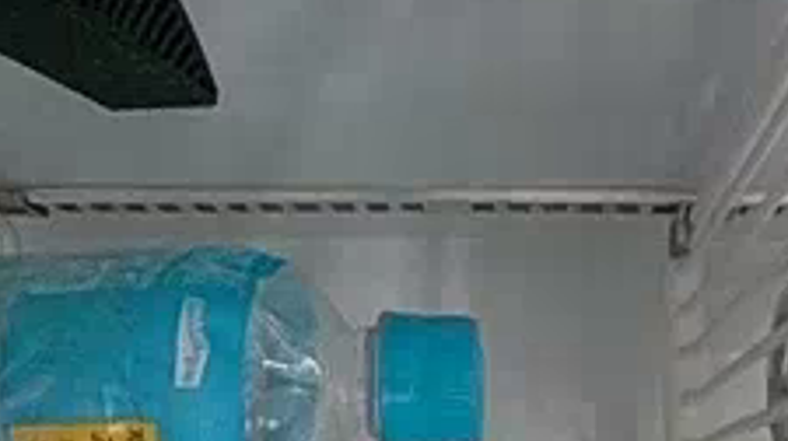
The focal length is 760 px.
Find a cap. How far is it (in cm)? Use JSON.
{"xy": [429, 348], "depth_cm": 15.8}
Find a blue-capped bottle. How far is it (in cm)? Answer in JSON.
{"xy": [110, 393], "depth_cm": 13.7}
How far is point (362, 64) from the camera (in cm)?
21.2
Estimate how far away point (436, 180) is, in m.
0.285
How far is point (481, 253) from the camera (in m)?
0.322
